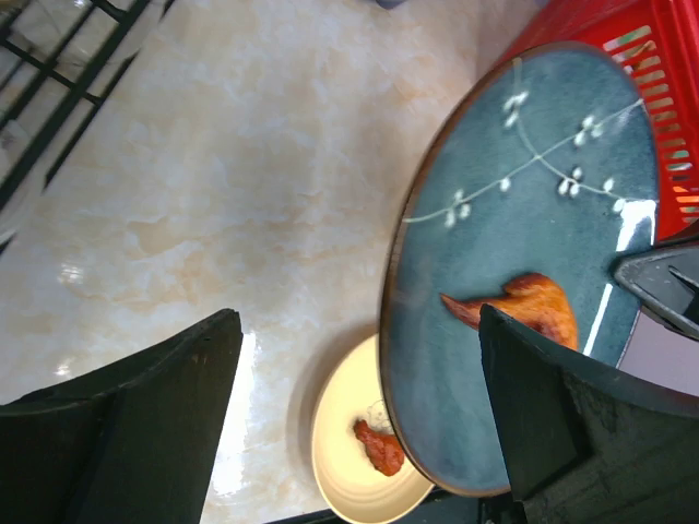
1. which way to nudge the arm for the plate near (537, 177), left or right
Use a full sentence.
Relative to the gripper, the plate near (537, 177) is on the right.
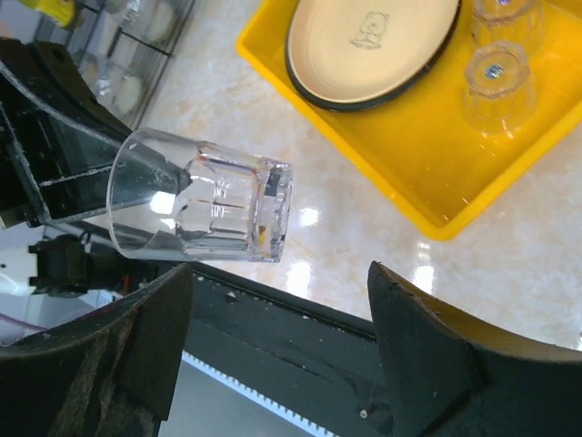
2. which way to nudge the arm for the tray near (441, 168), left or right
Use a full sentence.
Relative to the gripper, the tray near (441, 168) is on the right.
